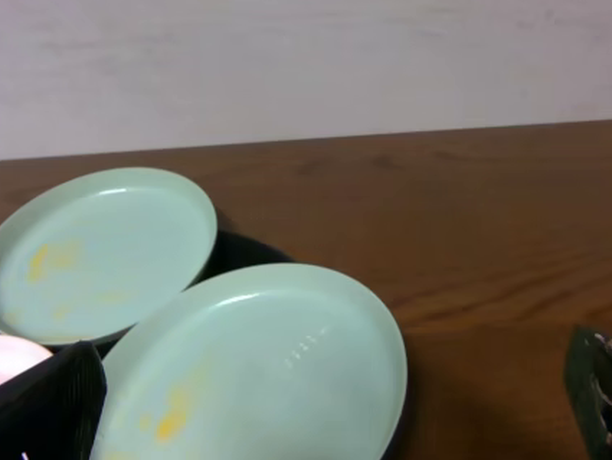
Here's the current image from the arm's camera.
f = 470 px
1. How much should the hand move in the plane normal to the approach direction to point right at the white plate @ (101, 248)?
190 mm to the left, 132 mm down.
